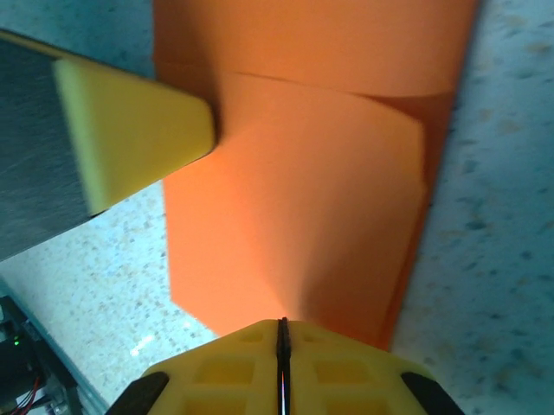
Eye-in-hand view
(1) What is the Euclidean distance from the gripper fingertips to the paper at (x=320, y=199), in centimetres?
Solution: About 3.9 centimetres.
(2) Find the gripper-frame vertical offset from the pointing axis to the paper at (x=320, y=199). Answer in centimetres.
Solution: Up: 3.7 centimetres.
